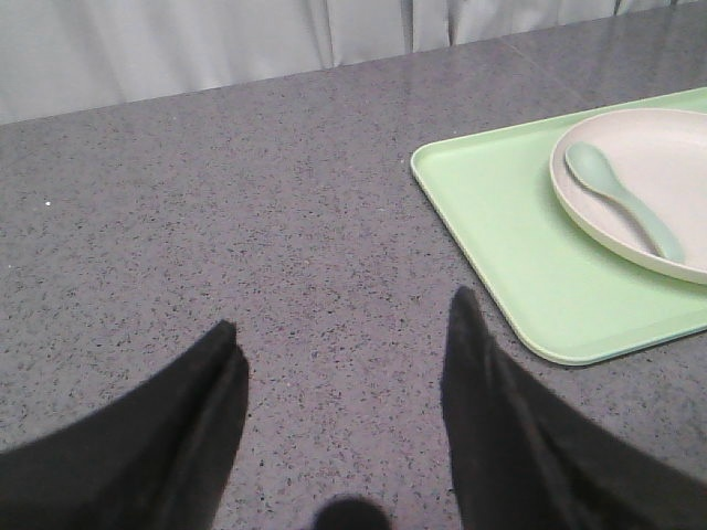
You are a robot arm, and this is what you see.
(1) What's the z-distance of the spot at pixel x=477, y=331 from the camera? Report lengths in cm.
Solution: ~10.6 cm.
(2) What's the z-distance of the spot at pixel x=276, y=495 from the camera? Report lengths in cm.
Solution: ~30.3 cm.
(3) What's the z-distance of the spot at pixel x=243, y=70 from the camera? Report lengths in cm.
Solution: ~67.7 cm.
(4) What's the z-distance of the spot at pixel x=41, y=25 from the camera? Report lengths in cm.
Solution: ~57.7 cm.
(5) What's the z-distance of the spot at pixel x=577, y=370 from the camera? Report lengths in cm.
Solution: ~35.2 cm.
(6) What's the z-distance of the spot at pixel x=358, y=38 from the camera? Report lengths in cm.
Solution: ~69.2 cm.
